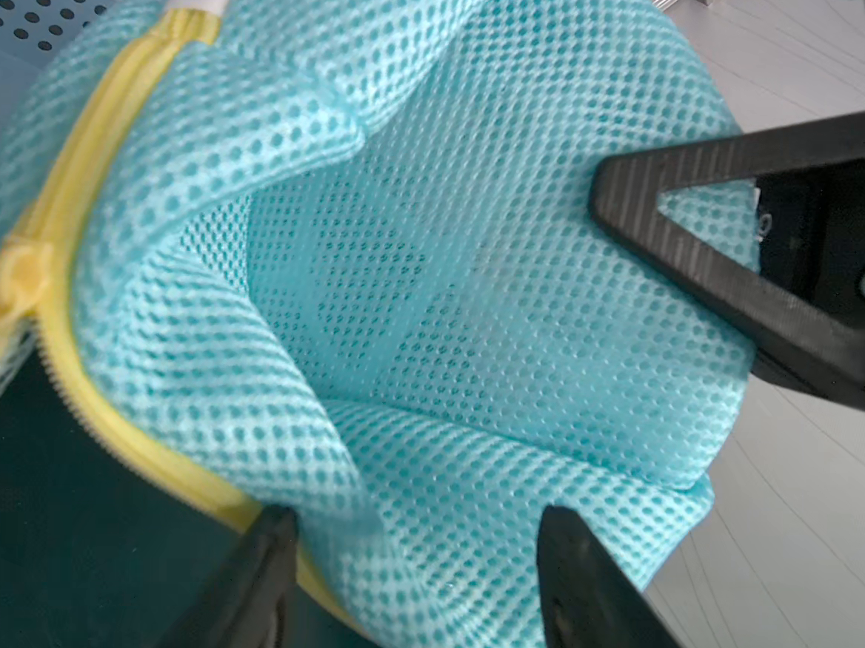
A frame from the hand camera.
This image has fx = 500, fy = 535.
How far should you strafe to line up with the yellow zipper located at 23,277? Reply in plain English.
Relative to the jaws, the side-to-side position of the yellow zipper located at 23,277 is 0.059 meters left.
